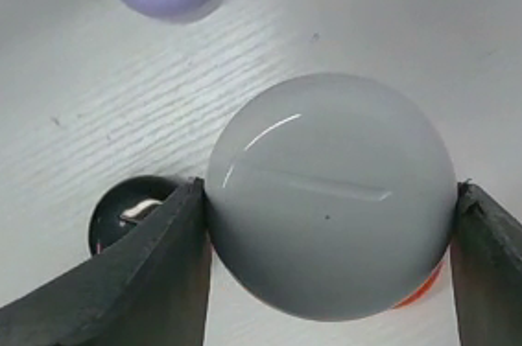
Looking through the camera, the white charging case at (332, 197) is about 0.13 m away.
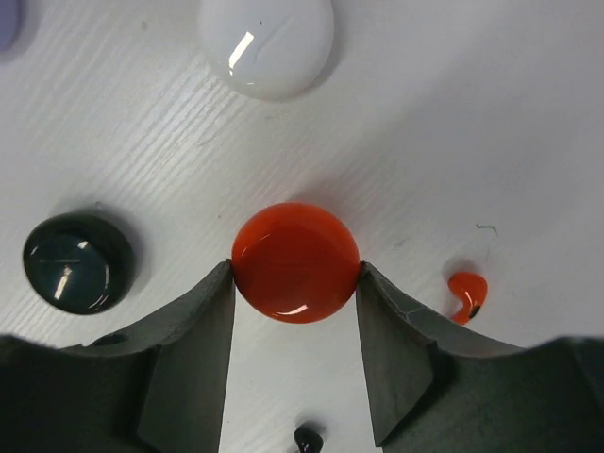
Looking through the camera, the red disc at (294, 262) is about 0.13 m away.
